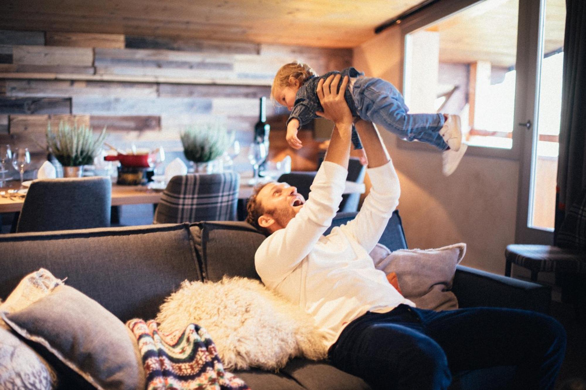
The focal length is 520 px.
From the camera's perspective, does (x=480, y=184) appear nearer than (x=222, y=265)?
No

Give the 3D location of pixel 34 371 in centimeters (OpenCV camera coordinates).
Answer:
(-64, 44, 128)

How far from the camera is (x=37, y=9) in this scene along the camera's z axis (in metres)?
4.21

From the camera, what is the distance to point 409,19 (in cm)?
483

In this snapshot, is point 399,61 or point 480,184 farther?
point 399,61

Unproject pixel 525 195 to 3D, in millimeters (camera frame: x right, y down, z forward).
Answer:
(1605, 0, 3592)

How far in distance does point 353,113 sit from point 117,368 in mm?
1205

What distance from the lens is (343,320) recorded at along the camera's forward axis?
1.73m

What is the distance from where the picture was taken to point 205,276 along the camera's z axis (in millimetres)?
1934

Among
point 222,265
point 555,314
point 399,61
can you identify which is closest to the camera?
point 222,265

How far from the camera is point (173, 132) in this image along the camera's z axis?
5488 mm

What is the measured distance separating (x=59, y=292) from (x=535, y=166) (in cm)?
313

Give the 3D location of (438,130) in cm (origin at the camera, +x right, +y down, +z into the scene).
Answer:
(56, -25, 199)

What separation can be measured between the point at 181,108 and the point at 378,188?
12.9 ft

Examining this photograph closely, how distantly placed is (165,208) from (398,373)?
5.82 feet

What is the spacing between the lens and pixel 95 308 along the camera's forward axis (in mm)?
1529

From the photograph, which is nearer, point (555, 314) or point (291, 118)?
point (291, 118)

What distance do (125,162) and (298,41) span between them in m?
2.88

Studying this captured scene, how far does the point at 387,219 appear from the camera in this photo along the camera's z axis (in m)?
1.97

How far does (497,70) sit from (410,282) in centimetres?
251

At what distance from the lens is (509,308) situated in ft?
6.12

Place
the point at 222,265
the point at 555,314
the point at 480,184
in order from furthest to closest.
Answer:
the point at 480,184 → the point at 555,314 → the point at 222,265

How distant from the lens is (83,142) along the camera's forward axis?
10.6ft
